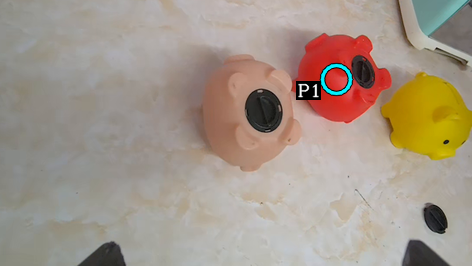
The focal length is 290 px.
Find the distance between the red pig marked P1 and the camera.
36.9 cm.
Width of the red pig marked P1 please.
11.5 cm.
